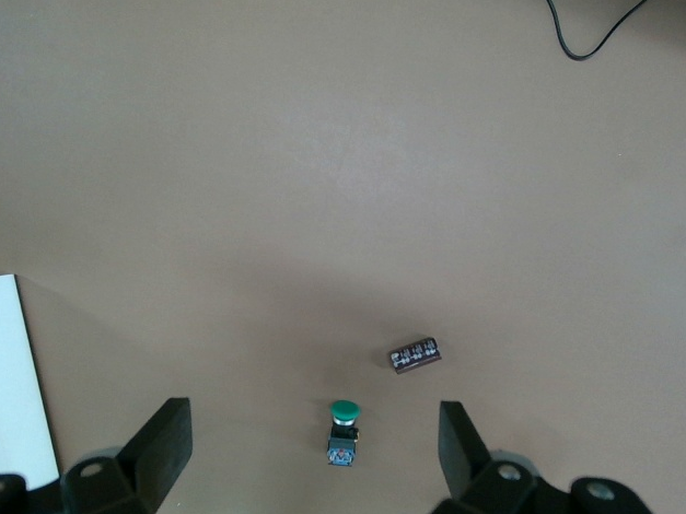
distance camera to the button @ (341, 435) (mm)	556
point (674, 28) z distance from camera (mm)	509
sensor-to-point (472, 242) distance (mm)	546
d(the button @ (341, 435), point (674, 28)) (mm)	656
